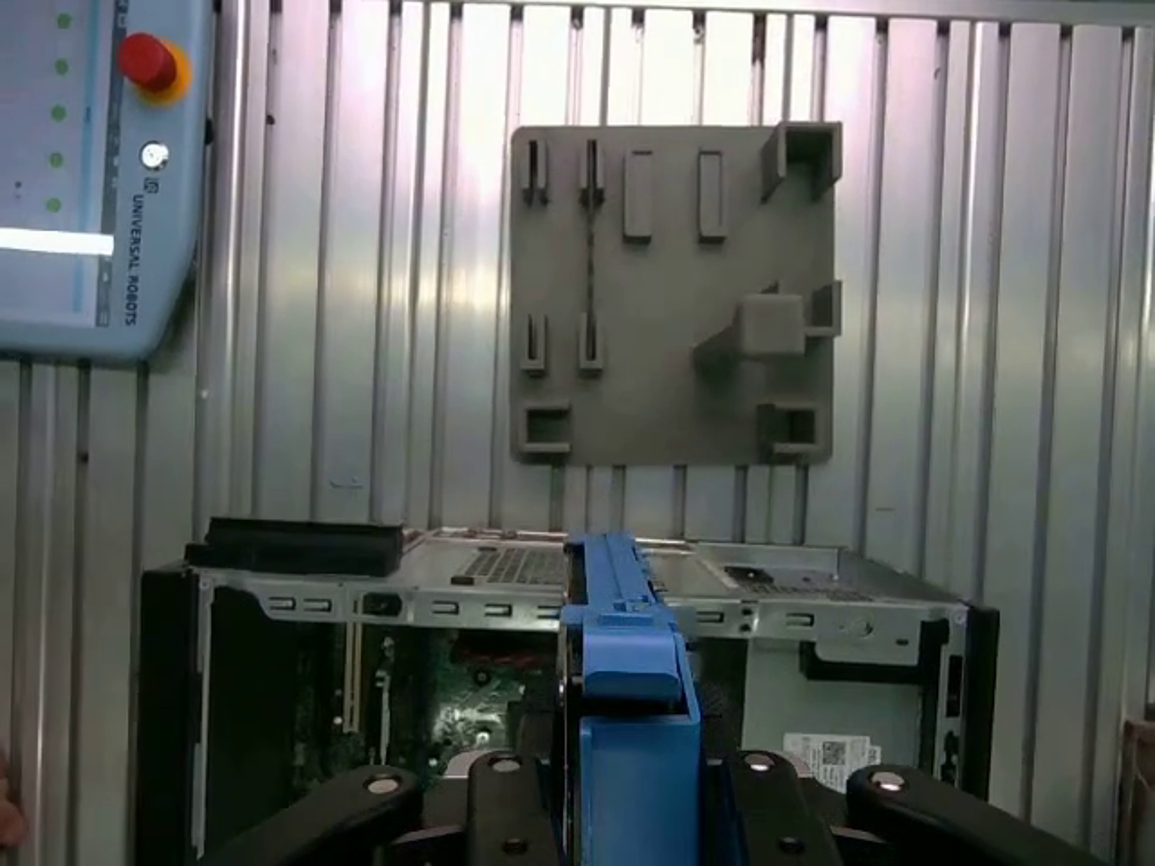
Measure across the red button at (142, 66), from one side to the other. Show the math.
Real span ≈ 2.7 cm
Edges: (130, 79), (163, 46)
Span in the image = √((163 − 130)² + (79 − 46)²) = 47 px
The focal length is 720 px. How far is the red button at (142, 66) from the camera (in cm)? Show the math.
Depth = focal length × real span ÷ span in the image = 720 × 2.7 ÷ 47 = 41.4 cm
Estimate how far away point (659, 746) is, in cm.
12.3
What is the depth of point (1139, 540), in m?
0.466
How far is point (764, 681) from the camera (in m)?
0.312
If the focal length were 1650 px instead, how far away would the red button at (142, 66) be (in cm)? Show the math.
Depth = focal length × real span ÷ span in the image = 1650 × 2.7 ÷ 47 = 94.8 cm
